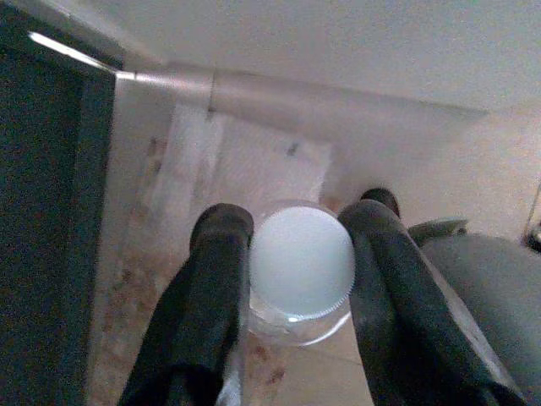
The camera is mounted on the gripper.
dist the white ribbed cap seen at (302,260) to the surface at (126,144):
67.8 centimeters
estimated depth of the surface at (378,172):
60.9 centimeters
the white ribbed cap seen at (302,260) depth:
8.6 centimeters
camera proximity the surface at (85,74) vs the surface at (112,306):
the surface at (85,74)
